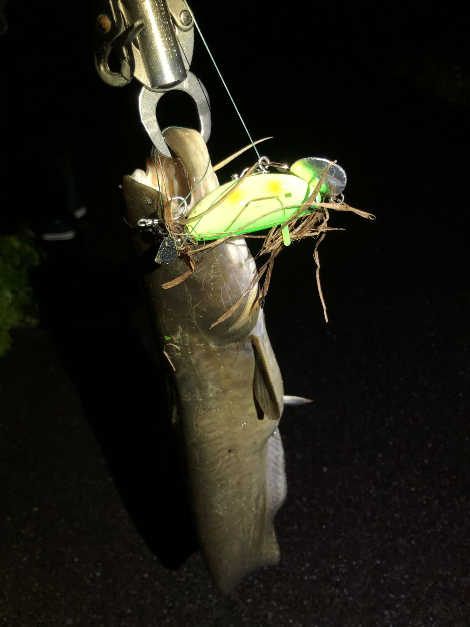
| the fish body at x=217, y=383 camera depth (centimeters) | 44.3 |
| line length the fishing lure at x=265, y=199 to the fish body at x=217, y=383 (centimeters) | 14.4 |
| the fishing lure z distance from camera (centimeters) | 34.2 |
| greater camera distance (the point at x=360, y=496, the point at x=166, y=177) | point at x=360, y=496 |
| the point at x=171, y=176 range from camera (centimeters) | 38.0 |
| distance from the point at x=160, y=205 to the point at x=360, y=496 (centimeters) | 36.2 |
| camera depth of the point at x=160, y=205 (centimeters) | 36.2 |
